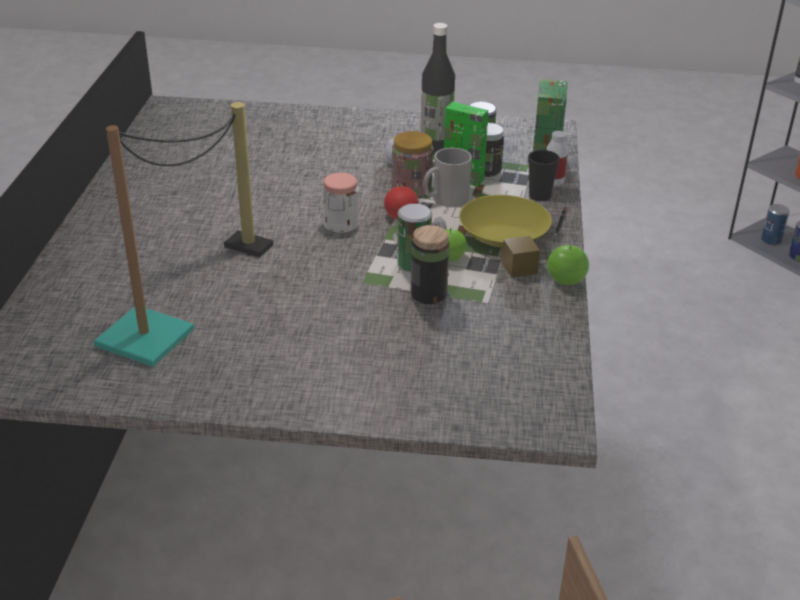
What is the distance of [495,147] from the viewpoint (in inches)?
93.21

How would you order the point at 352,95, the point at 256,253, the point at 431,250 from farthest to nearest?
the point at 352,95 > the point at 256,253 > the point at 431,250

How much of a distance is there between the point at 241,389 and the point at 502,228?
0.708 m

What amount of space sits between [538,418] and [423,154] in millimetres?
747

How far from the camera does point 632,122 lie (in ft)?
13.925

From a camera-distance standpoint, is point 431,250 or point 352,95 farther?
point 352,95

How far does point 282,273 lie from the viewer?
2.089 meters

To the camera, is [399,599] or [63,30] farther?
[63,30]

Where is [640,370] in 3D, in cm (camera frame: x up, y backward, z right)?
(-19.6, -297.2, 66.9)

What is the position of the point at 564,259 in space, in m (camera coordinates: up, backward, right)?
(0.077, -2.025, 0.312)

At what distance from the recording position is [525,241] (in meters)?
2.092

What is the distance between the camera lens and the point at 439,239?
1.938 m

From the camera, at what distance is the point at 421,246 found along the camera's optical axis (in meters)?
1.936

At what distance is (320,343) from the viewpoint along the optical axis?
1909 mm

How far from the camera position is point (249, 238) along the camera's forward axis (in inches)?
84.25

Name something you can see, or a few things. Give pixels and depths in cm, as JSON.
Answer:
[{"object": "bottle", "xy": [437, 89], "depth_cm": 239.7}, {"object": "box", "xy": [468, 135], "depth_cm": 231.6}]

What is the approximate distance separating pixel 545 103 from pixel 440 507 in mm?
971

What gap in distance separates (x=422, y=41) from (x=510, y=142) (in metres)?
2.329
